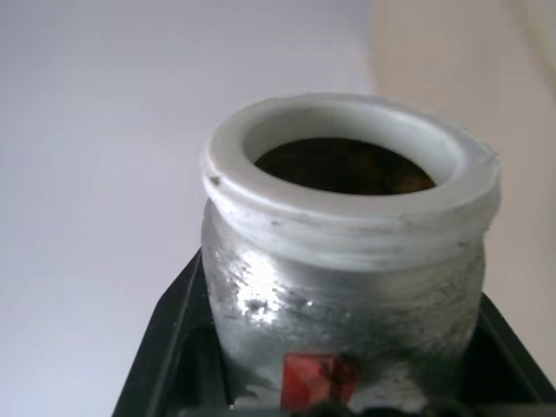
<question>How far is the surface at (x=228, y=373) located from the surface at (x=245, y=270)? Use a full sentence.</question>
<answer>As the crow flies, the surface at (x=228, y=373) to the surface at (x=245, y=270) is 0.8 inches.</answer>
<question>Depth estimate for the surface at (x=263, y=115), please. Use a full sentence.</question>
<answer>The camera's distance to the surface at (x=263, y=115) comes out to 2.5 inches.</answer>
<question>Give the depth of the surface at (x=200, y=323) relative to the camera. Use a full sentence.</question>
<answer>Looking through the camera, the surface at (x=200, y=323) is about 2.4 inches away.</answer>
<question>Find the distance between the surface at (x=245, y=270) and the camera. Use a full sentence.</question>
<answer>As far as I can tell, the surface at (x=245, y=270) is 2.2 inches from the camera.</answer>
